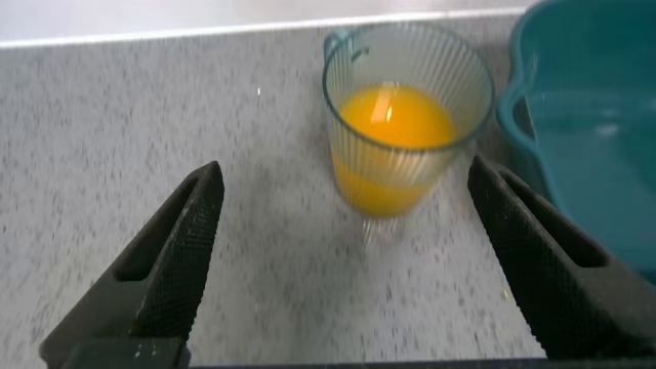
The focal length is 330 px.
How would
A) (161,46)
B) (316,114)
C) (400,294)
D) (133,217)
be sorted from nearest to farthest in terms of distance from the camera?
1. (400,294)
2. (133,217)
3. (316,114)
4. (161,46)

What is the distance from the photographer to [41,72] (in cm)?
32.2

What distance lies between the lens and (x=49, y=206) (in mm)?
258

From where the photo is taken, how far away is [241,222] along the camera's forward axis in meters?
0.248

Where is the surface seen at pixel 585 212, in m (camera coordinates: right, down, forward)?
(0.195, 0.022, 0.242)

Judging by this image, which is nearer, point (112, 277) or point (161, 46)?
point (112, 277)

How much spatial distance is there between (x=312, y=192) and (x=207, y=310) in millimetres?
110

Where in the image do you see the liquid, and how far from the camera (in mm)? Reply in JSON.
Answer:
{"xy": [395, 117], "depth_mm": 207}

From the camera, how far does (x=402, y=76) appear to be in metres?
0.203

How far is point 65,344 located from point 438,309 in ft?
0.673

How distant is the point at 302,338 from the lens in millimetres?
212

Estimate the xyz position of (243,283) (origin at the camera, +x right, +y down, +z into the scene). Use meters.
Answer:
(-0.054, 0.069, 0.228)

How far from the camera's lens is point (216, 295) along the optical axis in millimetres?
225

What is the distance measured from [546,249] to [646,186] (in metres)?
0.251

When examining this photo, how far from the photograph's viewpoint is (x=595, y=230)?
0.236 meters

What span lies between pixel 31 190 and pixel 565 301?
0.349 m

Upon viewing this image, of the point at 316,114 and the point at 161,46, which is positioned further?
the point at 161,46

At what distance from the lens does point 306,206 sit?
0.251m
